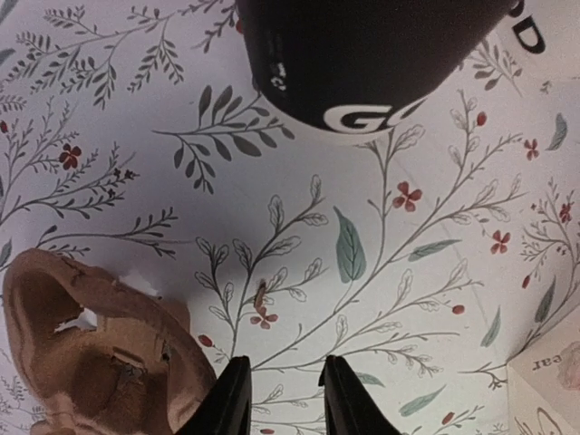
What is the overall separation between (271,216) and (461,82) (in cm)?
11.3

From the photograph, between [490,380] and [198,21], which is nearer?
[198,21]

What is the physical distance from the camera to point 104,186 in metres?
0.132

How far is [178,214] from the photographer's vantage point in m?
0.133

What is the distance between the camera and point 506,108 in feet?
0.416

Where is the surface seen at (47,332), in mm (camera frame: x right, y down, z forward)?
(-112, 56, 107)

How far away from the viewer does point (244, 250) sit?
0.136 meters

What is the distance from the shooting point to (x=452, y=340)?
14.3cm

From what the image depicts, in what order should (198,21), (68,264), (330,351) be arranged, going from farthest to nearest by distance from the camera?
(330,351) > (198,21) > (68,264)

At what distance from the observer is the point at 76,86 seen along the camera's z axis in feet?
0.408

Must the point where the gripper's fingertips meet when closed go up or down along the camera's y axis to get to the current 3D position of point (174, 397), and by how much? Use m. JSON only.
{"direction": "down", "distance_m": 0.020}

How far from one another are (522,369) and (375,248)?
129mm

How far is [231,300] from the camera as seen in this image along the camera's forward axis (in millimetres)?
139

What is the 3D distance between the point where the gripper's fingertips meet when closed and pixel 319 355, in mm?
56

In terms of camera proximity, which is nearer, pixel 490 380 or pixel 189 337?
pixel 189 337

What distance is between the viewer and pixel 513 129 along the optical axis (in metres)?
0.128

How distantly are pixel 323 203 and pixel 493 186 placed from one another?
8.9 centimetres

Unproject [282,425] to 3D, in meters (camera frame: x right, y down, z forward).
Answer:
(-0.003, 0.123, 0.150)

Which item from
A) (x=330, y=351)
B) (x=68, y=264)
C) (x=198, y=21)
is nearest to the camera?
(x=68, y=264)

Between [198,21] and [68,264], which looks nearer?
[68,264]

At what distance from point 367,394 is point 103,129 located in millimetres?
152

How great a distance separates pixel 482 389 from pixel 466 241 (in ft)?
0.351

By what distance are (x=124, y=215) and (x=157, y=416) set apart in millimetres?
103

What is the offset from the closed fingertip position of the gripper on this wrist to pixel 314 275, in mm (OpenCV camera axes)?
(12, -23, 44)

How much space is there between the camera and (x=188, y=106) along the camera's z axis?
12.7 centimetres

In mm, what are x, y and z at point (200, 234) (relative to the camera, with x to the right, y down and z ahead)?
(-39, 9, 135)

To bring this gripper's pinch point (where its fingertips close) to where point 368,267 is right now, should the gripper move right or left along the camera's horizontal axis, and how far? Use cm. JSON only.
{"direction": "right", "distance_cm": 3.7}
